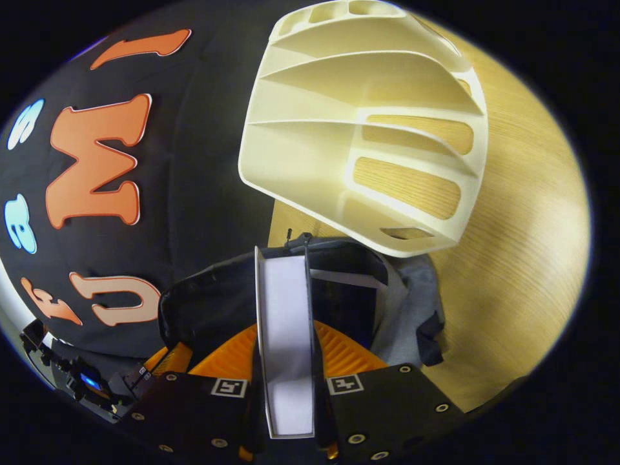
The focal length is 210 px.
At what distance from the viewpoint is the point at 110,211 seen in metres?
0.31

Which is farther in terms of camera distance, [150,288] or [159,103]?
[150,288]

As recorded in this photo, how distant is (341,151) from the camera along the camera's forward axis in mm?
303

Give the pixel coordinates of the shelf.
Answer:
(361,123)

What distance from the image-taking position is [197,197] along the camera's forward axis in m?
0.46

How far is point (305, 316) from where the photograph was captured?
0.391 feet

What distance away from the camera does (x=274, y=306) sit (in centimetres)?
12.2

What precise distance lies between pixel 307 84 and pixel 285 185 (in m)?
0.18

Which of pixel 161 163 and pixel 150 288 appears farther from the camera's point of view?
pixel 150 288

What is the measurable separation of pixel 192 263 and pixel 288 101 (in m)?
0.53

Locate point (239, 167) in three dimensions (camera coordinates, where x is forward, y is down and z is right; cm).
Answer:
(24.3, -9.6, -8.8)

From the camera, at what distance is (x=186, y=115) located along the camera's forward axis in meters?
0.34

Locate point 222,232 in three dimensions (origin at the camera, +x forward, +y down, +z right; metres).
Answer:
(0.554, -0.002, -0.251)

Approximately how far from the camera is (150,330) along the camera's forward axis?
1.379 ft

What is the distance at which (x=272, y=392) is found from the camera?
92 mm

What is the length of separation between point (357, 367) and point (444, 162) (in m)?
0.24

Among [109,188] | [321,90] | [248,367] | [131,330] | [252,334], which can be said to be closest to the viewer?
[248,367]

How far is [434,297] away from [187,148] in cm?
55.6

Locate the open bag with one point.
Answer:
[407,310]
